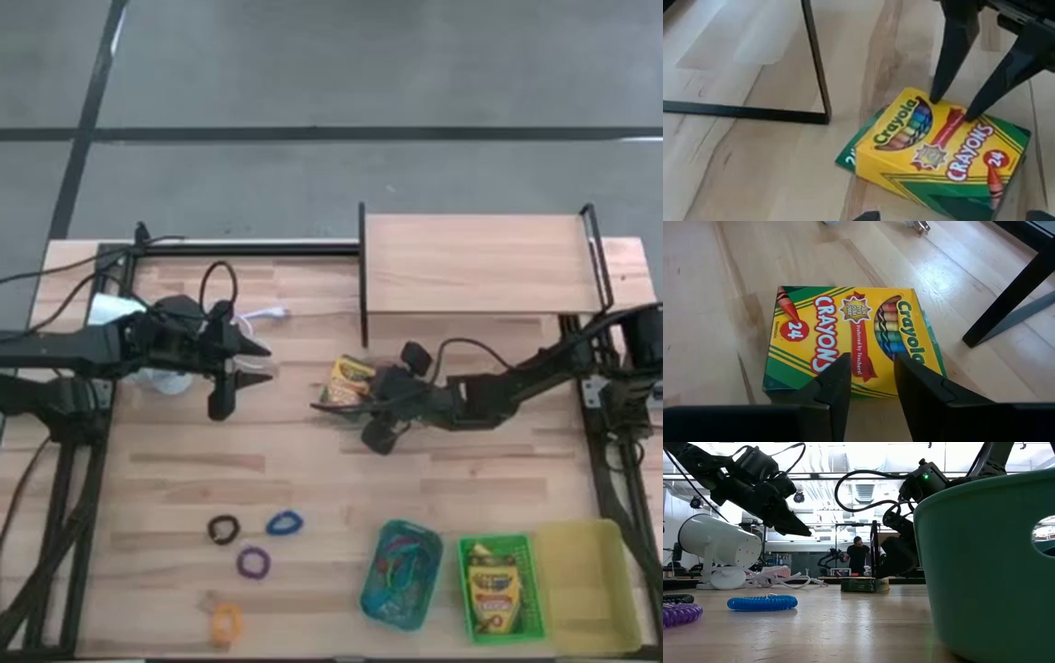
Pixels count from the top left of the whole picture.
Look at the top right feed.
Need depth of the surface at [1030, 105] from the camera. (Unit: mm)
315 mm or so.

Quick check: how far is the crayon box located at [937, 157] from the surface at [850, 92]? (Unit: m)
Straight line: 0.116 m.

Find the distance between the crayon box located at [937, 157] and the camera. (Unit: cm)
25.0 cm or so.

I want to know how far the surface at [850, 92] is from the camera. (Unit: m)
I'd estimate 0.342 m.

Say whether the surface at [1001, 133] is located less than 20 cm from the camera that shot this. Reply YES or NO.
NO

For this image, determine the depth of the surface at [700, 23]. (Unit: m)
Estimated at 0.432 m.

